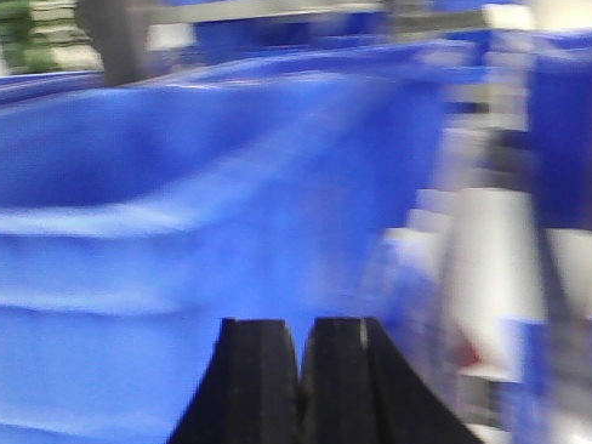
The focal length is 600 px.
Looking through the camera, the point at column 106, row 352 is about 20 cm away.
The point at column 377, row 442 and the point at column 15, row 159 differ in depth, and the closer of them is the point at column 377, row 442.
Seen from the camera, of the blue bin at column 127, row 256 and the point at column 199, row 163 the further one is the point at column 199, row 163.
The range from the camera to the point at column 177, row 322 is 20 cm.
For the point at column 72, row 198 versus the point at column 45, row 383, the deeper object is the point at column 72, row 198.
